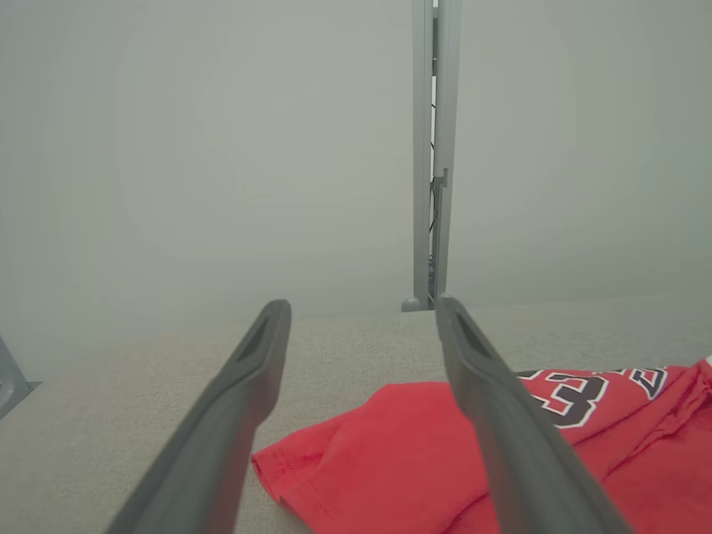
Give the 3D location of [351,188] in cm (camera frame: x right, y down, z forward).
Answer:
(-0.8, -14.2, 67.8)

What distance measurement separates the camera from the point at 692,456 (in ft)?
0.718

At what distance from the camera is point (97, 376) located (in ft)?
1.347

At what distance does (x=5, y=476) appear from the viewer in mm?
286

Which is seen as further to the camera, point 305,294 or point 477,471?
point 305,294

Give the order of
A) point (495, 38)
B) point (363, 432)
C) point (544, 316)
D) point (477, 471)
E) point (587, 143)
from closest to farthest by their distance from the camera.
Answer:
point (477, 471) < point (363, 432) < point (544, 316) < point (495, 38) < point (587, 143)

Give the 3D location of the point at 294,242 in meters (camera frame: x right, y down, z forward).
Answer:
(-0.118, -0.047, 0.718)

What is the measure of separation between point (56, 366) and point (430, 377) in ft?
3.068

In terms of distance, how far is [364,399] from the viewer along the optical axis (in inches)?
12.57

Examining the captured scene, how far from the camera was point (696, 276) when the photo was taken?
0.743 m

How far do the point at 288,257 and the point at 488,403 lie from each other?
681 mm

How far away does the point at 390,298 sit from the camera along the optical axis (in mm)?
769

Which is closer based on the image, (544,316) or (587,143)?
(544,316)

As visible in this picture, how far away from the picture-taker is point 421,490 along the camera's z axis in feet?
0.634

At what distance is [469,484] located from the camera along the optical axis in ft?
0.619

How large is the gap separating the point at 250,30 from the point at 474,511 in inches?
26.66

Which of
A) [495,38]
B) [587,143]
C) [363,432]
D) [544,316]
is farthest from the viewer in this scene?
[587,143]

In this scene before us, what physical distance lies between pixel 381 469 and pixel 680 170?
81.0 cm

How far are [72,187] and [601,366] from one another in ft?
2.840

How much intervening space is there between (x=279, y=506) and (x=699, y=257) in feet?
3.092

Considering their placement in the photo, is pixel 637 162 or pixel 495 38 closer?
pixel 495 38

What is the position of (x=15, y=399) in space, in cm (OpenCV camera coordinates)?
(-80.9, 31.4, 84.6)

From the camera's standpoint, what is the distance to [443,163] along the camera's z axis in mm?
667
